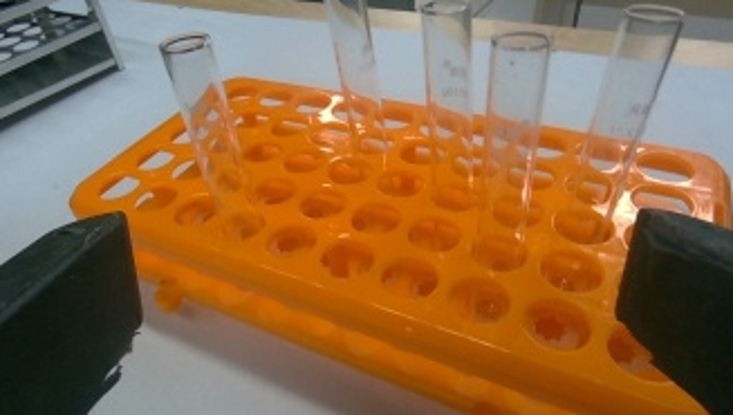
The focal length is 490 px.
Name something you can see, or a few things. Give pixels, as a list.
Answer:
- glass tubes [514, 131]

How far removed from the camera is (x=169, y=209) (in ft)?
0.62

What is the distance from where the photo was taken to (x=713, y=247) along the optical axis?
7.0cm

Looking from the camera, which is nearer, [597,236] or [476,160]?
[597,236]

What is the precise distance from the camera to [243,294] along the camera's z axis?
18.5 centimetres

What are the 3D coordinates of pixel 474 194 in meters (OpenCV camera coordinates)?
(0.040, -0.005, 0.186)

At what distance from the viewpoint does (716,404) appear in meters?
0.07

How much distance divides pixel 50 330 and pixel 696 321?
0.298 ft

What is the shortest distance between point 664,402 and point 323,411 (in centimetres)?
10.7

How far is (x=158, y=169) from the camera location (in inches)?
8.35

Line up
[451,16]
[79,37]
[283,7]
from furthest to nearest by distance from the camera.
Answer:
[283,7], [79,37], [451,16]

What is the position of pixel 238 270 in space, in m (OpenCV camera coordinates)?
(-0.045, 0.022, 0.168)

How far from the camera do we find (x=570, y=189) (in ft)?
0.61

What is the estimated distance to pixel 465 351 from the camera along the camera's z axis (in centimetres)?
13.8

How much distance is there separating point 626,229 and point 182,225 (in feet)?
0.52

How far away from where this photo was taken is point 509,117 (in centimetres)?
14.7

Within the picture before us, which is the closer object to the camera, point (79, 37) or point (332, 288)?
point (332, 288)

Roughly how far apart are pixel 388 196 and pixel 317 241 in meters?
0.03
